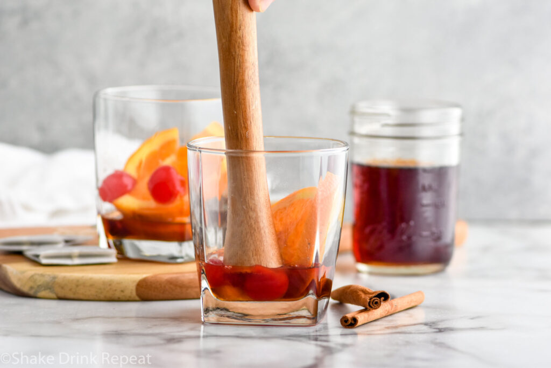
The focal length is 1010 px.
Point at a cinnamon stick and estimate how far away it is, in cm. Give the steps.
Pixel: (382, 310)
Endpoints: (340, 323), (424, 296)
Apparent size = sqrt((424 - 340)^2 + (323 - 296)^2) = 88 px
Physical size ≈ 4.9 cm
Depth = focal length * physical size / apparent size = 1010 * 4.9 / 88 = 56.2 cm
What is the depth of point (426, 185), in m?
0.648
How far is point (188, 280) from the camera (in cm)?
59.8
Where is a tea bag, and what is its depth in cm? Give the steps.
Pixel: (71, 255)
Endpoints: (23, 253), (115, 255)
Apparent size = sqrt((115 - 23)^2 + (255 - 253)^2) = 92 px
Physical size ≈ 5.7 cm
Depth = focal length * physical size / apparent size = 1010 * 5.7 / 92 = 62.6 cm
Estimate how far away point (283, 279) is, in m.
0.525
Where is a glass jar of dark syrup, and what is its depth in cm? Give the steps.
Pixel: (405, 185)
Endpoints: (402, 272), (408, 100)
Apparent size = sqrt((408 - 402)^2 + (272 - 100)^2) = 172 px
Physical size ≈ 11.2 cm
Depth = focal length * physical size / apparent size = 1010 * 11.2 / 172 = 65.8 cm
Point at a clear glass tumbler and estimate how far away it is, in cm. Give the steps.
Pixel: (295, 228)
Endpoints: (253, 324), (286, 137)
Apparent size = sqrt((286 - 253)^2 + (324 - 137)^2) = 190 px
Physical size ≈ 10.0 cm
Depth = focal length * physical size / apparent size = 1010 * 10.0 / 190 = 53.2 cm
